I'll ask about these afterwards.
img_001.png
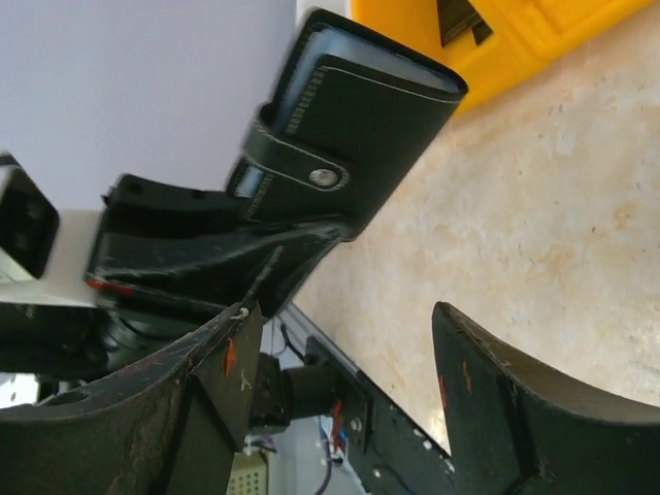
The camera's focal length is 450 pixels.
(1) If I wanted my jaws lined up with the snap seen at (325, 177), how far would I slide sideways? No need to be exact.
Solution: 9 mm to the left
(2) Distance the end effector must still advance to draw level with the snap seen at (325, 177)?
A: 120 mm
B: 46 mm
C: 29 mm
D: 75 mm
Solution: D
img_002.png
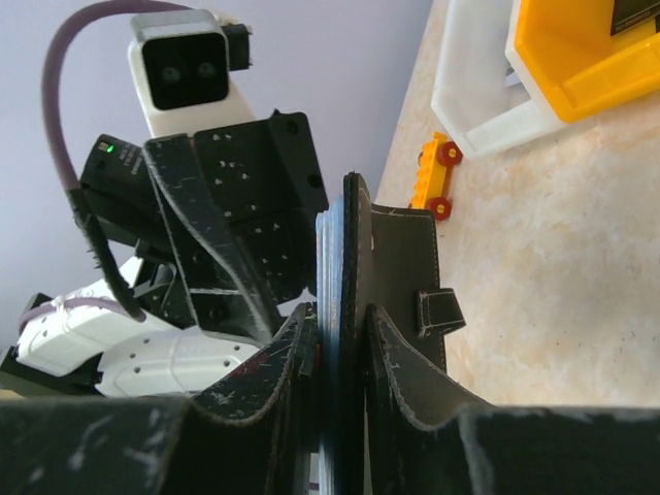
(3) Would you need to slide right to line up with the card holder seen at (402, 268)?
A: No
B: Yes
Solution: B
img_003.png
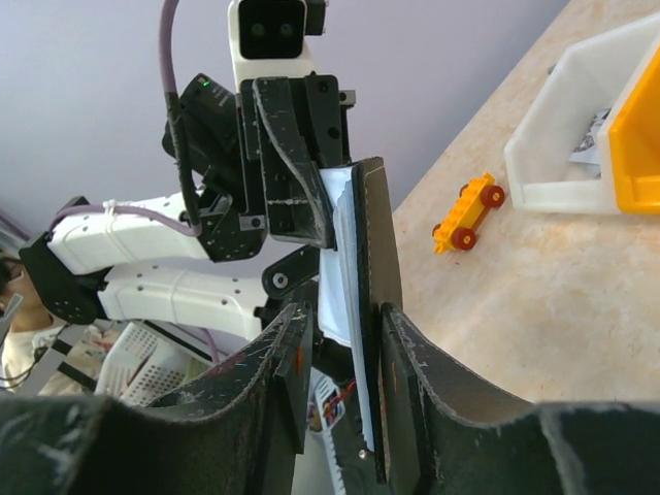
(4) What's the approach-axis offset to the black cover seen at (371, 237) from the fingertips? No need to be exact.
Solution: 16 mm
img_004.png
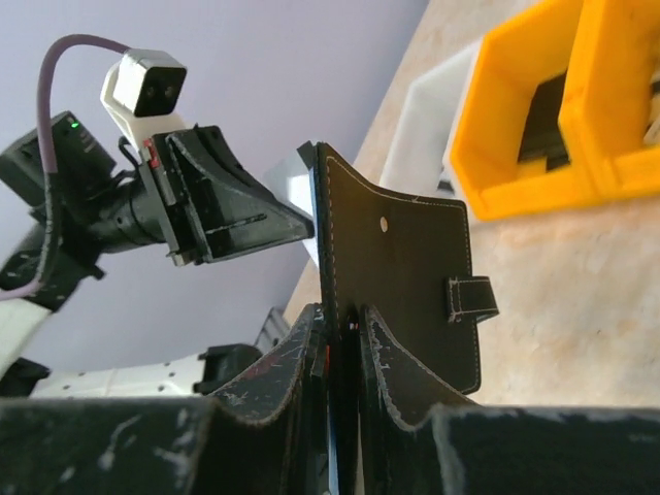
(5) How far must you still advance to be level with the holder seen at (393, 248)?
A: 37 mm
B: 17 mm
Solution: A
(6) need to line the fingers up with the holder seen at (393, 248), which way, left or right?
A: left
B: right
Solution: B
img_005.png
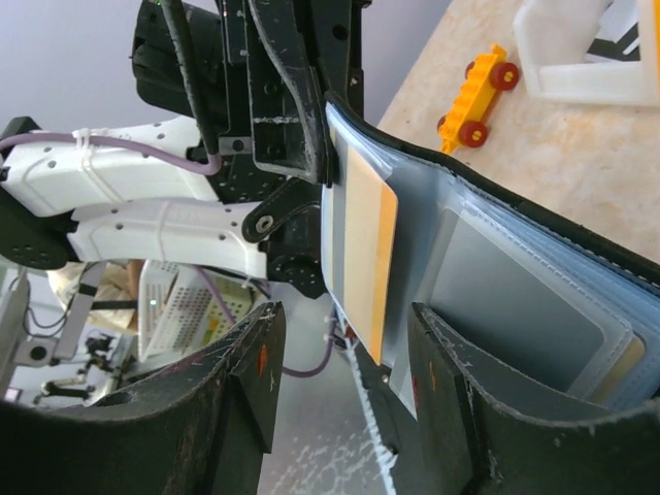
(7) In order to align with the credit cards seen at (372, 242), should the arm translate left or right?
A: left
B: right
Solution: B
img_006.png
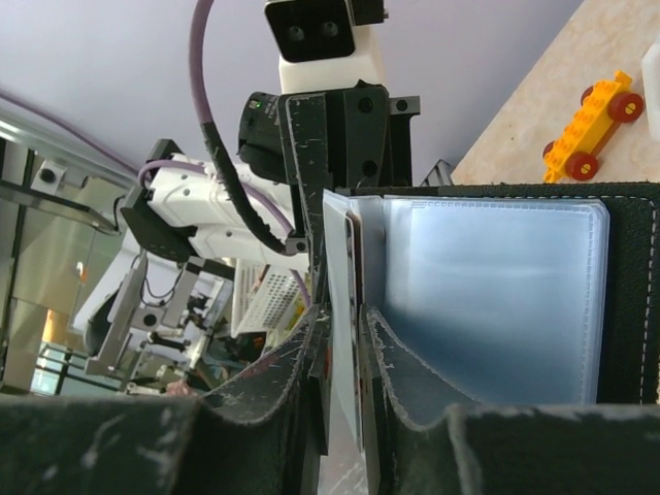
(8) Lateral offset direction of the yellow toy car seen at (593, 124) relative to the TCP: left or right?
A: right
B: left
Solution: A
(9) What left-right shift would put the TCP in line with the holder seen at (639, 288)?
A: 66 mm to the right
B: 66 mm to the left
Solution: A
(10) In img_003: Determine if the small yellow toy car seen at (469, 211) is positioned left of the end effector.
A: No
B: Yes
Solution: A
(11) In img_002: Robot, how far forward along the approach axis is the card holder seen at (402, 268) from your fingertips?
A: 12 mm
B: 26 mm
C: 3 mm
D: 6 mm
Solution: B
